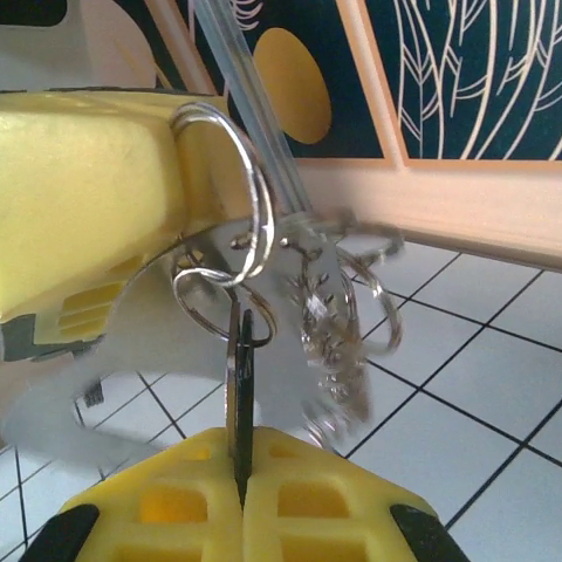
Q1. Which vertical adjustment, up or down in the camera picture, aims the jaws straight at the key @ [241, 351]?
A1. Up.

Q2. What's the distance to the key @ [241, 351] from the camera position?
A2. 0.082 m.

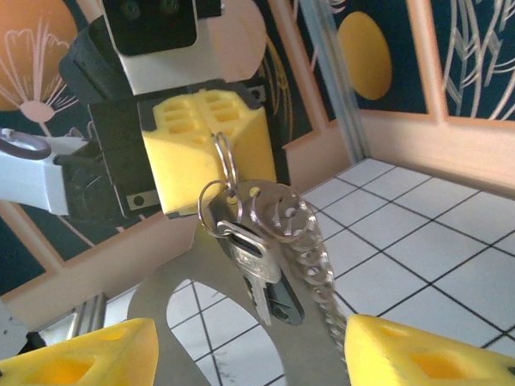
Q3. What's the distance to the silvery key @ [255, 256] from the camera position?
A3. 0.111 m.

